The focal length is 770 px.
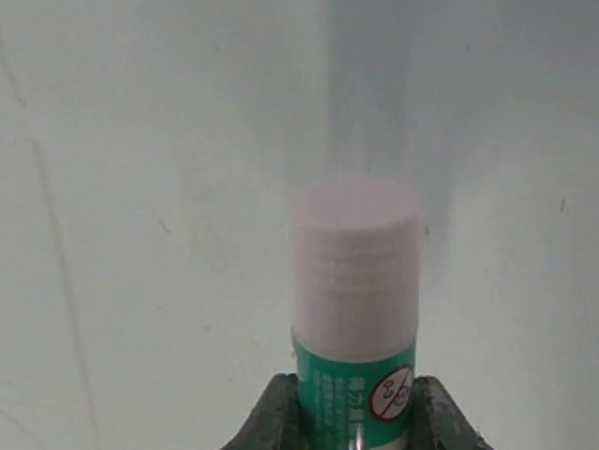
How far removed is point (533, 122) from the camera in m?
0.162

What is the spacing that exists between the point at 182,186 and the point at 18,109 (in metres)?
0.041

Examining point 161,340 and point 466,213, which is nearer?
point 466,213

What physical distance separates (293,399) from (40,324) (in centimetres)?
9.4

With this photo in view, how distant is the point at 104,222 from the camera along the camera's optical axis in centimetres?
18.5

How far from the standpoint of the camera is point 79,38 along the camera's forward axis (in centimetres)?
17.6

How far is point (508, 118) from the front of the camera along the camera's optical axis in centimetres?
16.3

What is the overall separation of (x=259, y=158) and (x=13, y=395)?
9.2cm

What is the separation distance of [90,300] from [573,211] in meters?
0.116

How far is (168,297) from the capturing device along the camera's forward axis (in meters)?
0.187

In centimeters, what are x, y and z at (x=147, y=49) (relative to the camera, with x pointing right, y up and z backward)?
(-3.2, 3.7, -17.4)

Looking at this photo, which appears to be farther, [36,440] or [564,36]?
[36,440]

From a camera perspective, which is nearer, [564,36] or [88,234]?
[564,36]

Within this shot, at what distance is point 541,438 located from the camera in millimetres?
178

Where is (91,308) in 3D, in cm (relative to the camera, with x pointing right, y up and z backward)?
(-5.0, -2.1, -19.1)

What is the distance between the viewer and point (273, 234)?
178 millimetres

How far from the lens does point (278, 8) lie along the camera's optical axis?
0.546 ft

